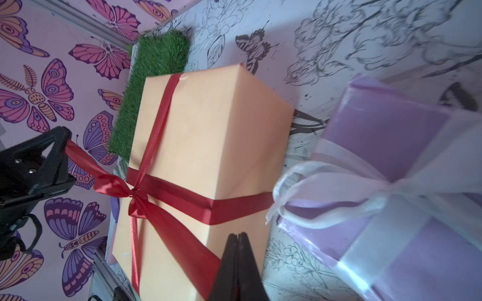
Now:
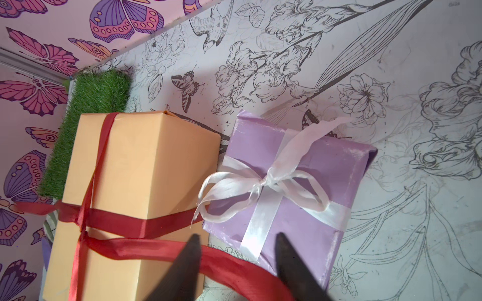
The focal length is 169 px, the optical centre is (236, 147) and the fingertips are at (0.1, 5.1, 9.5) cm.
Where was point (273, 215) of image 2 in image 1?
[405, 240]
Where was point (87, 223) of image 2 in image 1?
[147, 191]
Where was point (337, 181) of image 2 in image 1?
out of view
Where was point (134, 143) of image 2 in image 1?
[202, 105]
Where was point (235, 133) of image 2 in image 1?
[344, 109]
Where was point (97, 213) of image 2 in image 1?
[158, 181]
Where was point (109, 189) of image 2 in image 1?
[171, 157]
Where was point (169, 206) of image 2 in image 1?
[238, 186]
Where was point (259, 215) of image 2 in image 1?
[376, 234]
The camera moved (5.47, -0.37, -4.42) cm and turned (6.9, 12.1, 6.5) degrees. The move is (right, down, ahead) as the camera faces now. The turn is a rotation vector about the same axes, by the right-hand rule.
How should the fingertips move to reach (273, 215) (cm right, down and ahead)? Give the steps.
In image 1: (405, 240)
Lens distortion: small
Corrected for the turn = (405, 240) rotated by (-6.9, -12.1, -6.5) degrees = (362, 233)
Shift in x = 362 - 273 = 89 px
Pixels from centre = 362 - 236 = 126 px
Depth = (focal length * move right - pixels from centre * move ahead) / shift = (169 * 5.47 - 126 * (-4.42)) / 89 = (924.43 - (-556.92)) / 89 = 1481.35 / 89 = 16.6 cm
Right of the camera: about 3.6 cm
Down from the camera: about 6.2 cm
Offset = (right, down, depth) - fingertips = (3.6, 6.2, 16.6) - (0.1, 5.1, 9.5) = (3.5, 1.1, 7.1) cm
Is that point where the fingertips would close? no
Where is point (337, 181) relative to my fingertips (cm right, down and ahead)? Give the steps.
In image 1: out of view, so can't triangulate
Depth by eye: about 14.6 cm
Right of the camera = (x - centre x) * depth / focal length = (337 - 236) * 14.6 / 169 = 8.7 cm
Down from the camera = (y - centre y) * depth / focal length = (181 - 147) * 14.6 / 169 = 2.9 cm
Offset = (right, down, depth) - fingertips = (8.7, 2.9, 14.6) - (0.1, 5.1, 9.5) = (8.6, -2.2, 5.1) cm
Is that point where the fingertips would close? no
